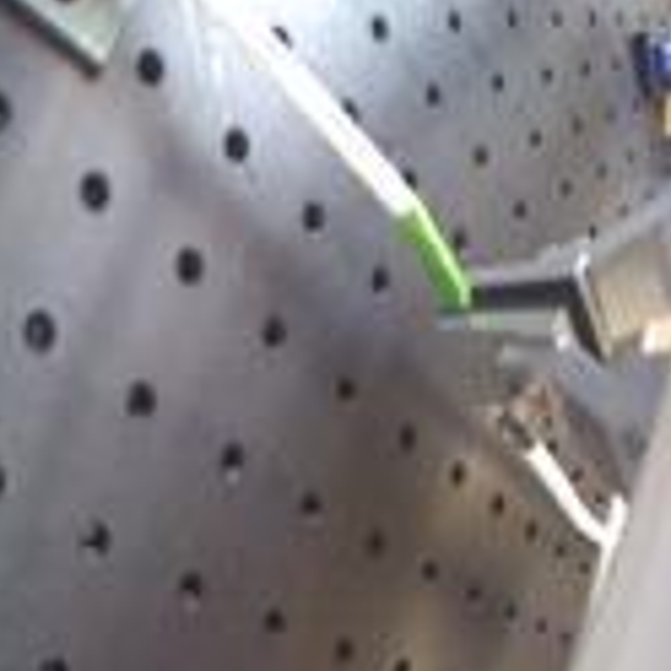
distance the surface at (278, 397) and the surface at (94, 376) -> About 0.046 metres.
I want to know how far the surface at (278, 397) is from the camera. -> About 0.139 metres.
how far away is the surface at (294, 294) from the surface at (105, 175) -> About 0.051 metres.
What distance is the surface at (294, 294) from the camera at? -> About 0.141 metres.
Quick check: how far is the surface at (587, 543) from the surface at (527, 105)? -> About 0.146 metres.
Please tell me the depth of the surface at (587, 543) as seen from the camera. -> About 0.234 metres.
Depth check: is the surface at (527, 105) in front of the surface at (105, 175) from the camera's point of view? -> No.
